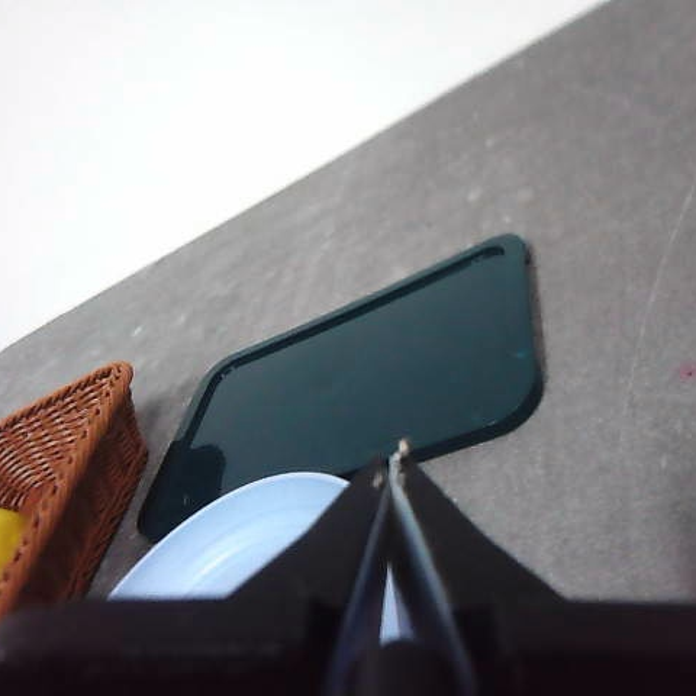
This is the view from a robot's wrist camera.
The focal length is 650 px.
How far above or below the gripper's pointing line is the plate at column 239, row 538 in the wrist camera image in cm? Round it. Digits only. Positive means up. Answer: -14
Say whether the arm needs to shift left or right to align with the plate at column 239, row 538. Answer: left
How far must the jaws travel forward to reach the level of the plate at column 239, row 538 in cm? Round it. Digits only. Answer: 17
